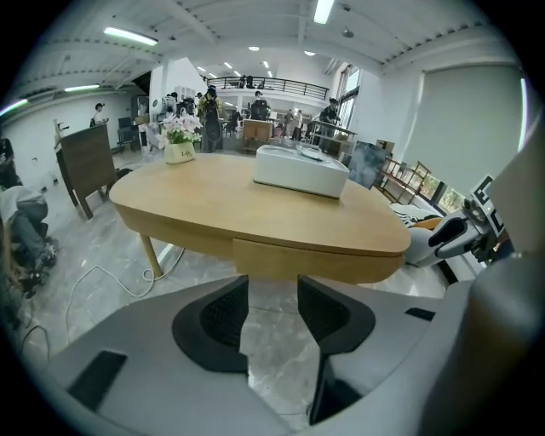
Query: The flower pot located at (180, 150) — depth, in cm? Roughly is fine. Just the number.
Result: 41
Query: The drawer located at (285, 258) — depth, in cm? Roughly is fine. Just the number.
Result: 21
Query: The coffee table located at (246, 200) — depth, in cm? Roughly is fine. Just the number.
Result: 28
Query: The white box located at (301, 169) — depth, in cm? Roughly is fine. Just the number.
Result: 32
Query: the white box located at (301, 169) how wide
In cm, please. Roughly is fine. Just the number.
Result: 9
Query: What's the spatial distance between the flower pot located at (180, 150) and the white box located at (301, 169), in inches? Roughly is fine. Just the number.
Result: 19
